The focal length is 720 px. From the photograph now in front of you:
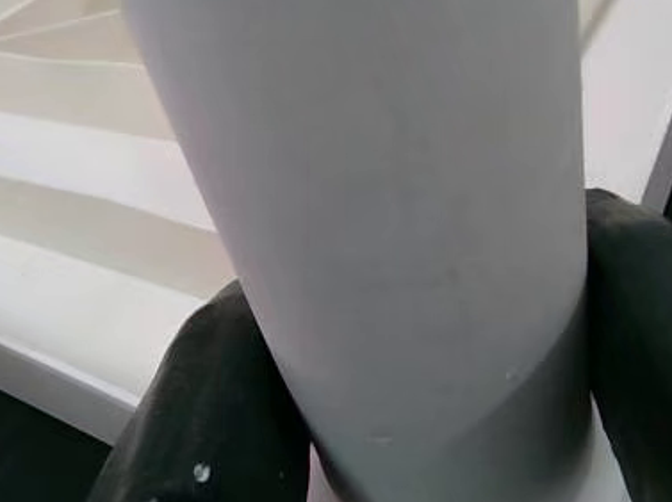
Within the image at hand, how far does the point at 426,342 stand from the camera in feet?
0.202

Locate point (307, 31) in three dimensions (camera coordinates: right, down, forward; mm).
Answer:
(-2, -16, 51)

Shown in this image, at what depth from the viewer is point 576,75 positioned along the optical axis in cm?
6.1

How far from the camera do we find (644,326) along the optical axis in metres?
0.062

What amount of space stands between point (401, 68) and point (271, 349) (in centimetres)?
3.1

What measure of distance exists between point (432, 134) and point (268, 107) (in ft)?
0.041

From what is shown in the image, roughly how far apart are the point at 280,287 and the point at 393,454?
2.1 cm

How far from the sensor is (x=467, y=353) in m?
0.063

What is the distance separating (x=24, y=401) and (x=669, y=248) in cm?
17.8

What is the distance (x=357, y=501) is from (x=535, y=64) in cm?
4.9

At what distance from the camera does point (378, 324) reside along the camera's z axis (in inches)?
2.39

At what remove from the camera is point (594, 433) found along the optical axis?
0.262 ft

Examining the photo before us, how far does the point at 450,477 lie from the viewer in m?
0.072

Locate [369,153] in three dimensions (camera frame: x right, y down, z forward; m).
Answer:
(0.003, -0.007, 0.054)

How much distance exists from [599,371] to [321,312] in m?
0.030

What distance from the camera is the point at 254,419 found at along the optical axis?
0.066 metres

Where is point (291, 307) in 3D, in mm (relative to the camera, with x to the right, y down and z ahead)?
(-4, 5, 63)

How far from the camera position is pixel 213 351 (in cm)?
6.9
